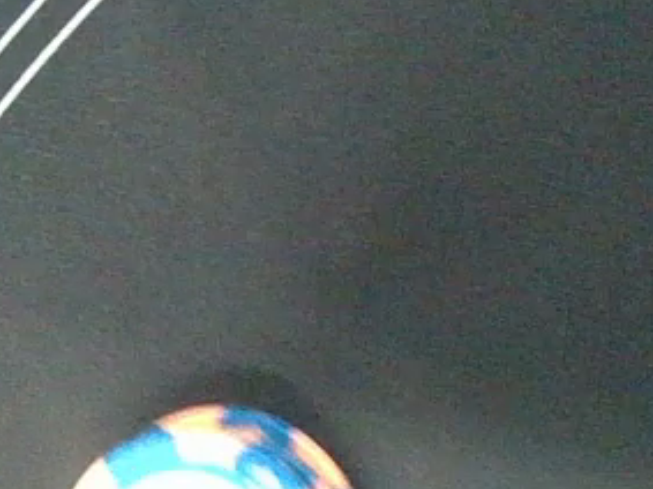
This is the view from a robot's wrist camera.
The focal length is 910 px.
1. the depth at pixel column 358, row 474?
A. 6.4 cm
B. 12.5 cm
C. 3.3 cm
B
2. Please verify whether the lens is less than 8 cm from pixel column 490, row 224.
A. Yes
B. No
B
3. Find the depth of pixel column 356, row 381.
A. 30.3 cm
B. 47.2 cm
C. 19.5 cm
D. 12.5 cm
D
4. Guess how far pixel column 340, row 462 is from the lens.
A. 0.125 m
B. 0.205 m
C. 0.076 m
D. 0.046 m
A
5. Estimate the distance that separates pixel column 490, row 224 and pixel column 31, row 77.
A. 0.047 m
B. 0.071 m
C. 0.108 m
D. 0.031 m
B
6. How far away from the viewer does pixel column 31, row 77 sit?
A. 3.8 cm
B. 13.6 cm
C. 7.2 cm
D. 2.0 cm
B
